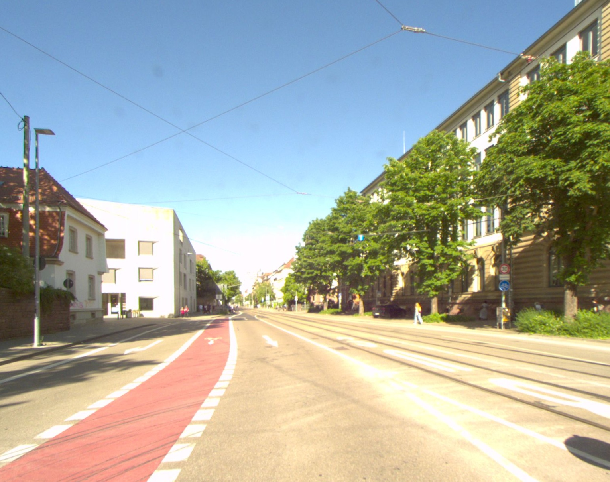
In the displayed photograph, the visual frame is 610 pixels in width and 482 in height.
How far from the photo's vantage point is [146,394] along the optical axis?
6867 mm

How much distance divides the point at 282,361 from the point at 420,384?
466 centimetres

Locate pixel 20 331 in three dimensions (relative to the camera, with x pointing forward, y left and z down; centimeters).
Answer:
(1710, 1354, 435)

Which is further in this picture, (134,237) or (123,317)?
(134,237)

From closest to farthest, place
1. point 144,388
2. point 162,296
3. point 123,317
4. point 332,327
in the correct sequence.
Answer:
point 144,388 → point 332,327 → point 123,317 → point 162,296

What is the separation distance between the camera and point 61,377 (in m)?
8.95

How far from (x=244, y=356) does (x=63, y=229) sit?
60.2 ft

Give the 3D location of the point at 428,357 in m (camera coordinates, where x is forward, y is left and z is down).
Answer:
(10.59, -3.80, 3.54)

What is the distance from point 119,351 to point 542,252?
2626 cm

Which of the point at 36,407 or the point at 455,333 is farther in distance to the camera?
the point at 455,333

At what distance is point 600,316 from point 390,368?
1404cm

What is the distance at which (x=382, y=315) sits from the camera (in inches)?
1501

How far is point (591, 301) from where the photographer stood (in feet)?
67.9

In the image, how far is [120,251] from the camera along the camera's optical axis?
45728 mm

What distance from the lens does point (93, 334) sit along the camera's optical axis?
67.3 ft

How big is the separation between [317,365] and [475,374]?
3.98 meters

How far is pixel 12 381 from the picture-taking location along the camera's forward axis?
8.69m

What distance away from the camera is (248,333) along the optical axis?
66.3 feet

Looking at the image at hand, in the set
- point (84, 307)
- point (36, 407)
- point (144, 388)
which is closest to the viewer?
point (36, 407)

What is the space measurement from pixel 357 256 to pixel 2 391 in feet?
117

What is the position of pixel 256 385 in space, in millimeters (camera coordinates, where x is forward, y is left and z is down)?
(7336, 1038, 3077)

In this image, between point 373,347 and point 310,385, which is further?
point 373,347

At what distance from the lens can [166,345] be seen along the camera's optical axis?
15.4m
